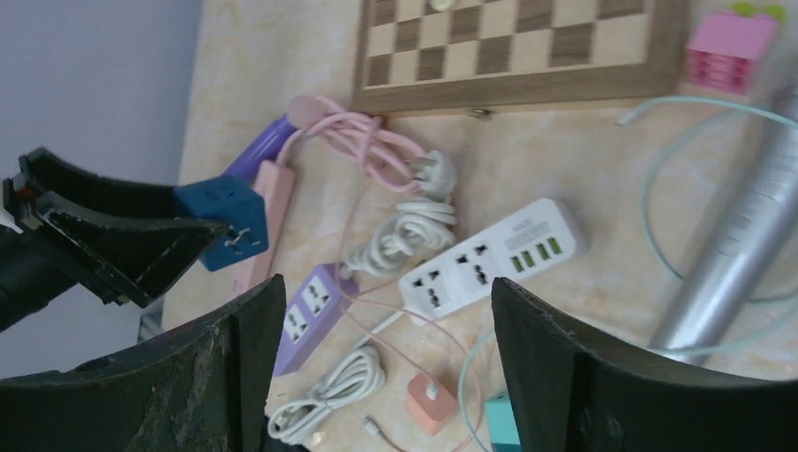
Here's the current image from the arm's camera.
Prompt: would 7 centimeters of forward travel leave the gripper short of the purple power strip near x=314, y=313
A: Yes
B: No
Response: A: Yes

Prompt: How much do the fingers need to go left or right to get in line with the purple power strip near x=314, y=313?
A: 8.8 centimeters to the right
B: 8.8 centimeters to the left
Response: B: 8.8 centimeters to the left

